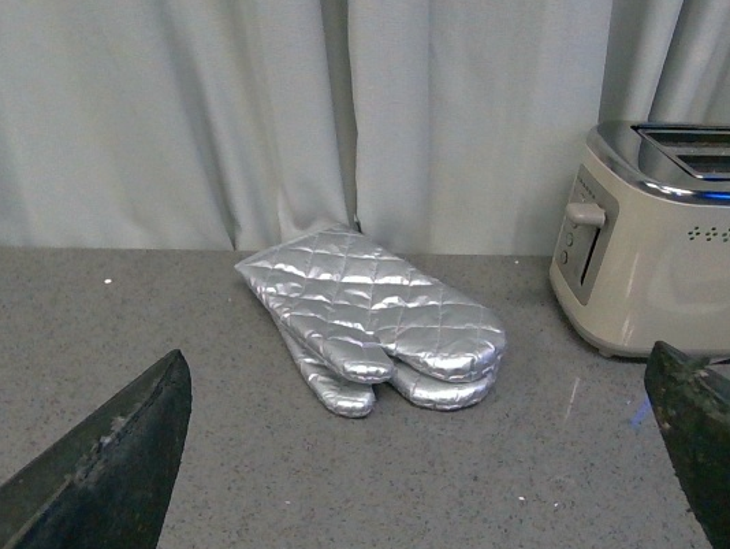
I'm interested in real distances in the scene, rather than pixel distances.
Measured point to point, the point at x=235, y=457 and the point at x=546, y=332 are 32.9cm apart.
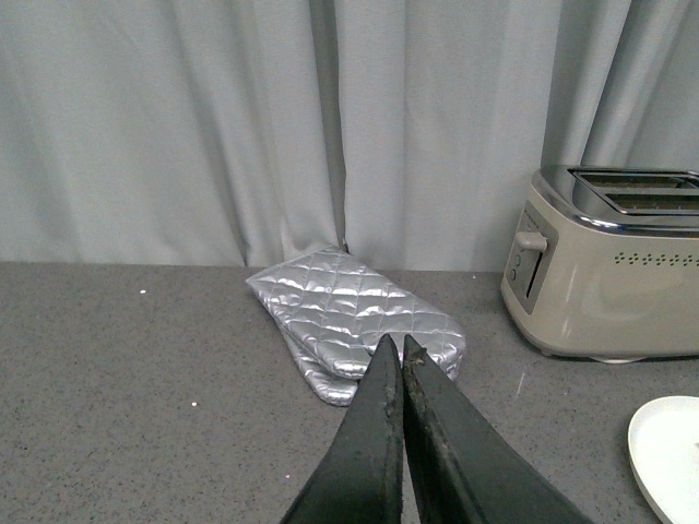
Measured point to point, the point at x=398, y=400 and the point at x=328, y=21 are 52.6cm apart.
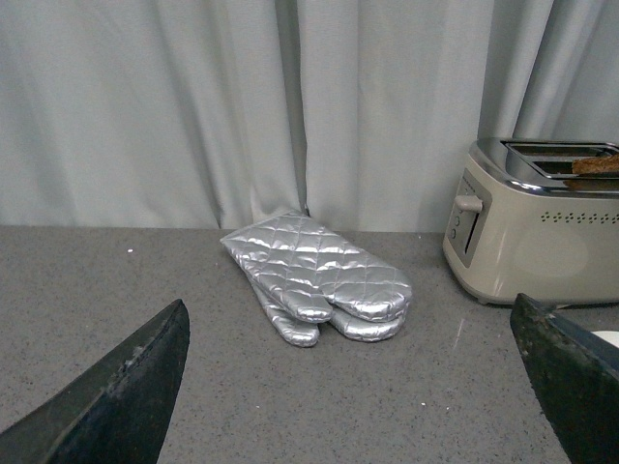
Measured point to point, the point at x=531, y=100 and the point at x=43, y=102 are 72.1cm apart.
